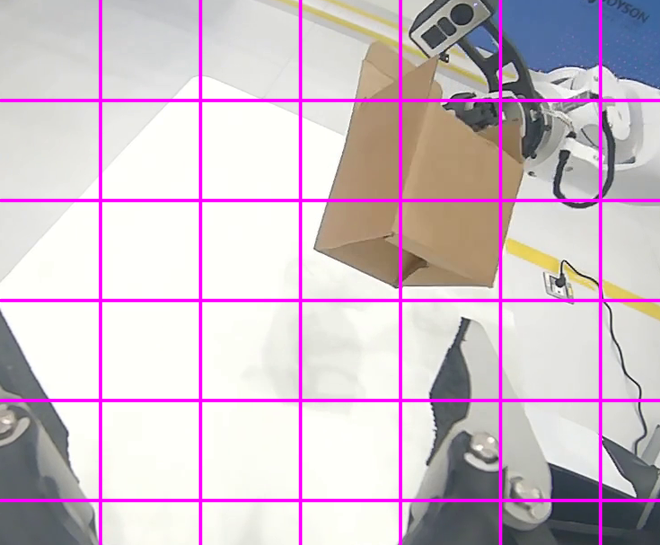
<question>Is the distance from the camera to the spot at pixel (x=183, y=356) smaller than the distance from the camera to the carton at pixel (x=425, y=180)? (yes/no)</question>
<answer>No.</answer>
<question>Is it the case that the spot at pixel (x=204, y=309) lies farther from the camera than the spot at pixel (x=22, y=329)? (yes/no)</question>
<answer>Yes.</answer>
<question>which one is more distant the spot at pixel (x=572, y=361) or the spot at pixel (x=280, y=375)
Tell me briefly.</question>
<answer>The spot at pixel (x=572, y=361) is more distant.</answer>
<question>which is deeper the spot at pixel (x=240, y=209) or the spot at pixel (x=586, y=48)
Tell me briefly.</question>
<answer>I'd go with the spot at pixel (x=586, y=48).</answer>
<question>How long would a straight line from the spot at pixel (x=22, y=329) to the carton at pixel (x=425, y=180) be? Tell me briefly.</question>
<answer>Roughly 366 millimeters in a straight line.</answer>
